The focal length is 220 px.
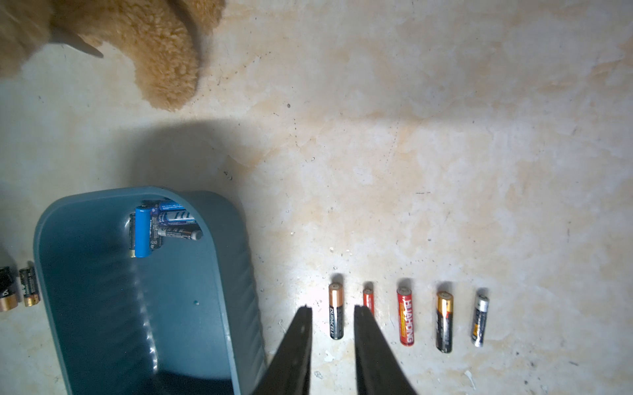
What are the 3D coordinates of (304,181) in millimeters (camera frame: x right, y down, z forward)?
(-16, -11, 213)

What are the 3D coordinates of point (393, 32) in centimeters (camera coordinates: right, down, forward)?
(6.2, -12.9, 18.9)

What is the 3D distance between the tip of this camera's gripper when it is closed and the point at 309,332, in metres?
0.020

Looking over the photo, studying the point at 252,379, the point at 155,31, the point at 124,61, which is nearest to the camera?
the point at 155,31

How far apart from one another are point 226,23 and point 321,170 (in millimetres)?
155

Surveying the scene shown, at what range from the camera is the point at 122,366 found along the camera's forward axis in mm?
226

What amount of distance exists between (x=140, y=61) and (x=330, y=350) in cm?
29.7

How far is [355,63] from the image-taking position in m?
0.196

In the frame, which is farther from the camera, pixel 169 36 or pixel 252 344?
pixel 252 344

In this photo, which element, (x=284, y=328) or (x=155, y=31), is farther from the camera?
(x=284, y=328)

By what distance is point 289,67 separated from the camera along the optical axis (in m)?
0.203

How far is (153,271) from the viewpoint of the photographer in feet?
0.790

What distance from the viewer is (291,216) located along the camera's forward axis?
0.715 feet

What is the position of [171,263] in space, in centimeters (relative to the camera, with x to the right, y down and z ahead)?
(-16.1, 6.9, 23.7)

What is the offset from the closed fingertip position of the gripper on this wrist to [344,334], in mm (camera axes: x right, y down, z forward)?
(18, 81, 130)

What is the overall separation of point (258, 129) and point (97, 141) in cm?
18.2

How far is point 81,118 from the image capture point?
0.776 ft

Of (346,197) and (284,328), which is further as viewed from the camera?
(284,328)

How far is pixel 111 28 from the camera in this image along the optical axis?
0.504 feet

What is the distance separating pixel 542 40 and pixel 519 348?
0.250 meters

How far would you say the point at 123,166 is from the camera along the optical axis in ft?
0.774

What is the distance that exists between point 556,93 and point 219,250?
0.291 m

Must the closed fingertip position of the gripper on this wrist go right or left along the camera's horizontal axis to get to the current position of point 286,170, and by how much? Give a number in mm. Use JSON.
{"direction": "left", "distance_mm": 38}

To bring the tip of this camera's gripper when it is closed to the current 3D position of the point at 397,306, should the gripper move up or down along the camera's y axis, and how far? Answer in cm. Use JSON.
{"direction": "down", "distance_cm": 5.1}

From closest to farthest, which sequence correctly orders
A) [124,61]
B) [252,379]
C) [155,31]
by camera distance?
1. [155,31]
2. [252,379]
3. [124,61]

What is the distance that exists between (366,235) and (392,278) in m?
0.046

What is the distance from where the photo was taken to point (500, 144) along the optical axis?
0.189 meters
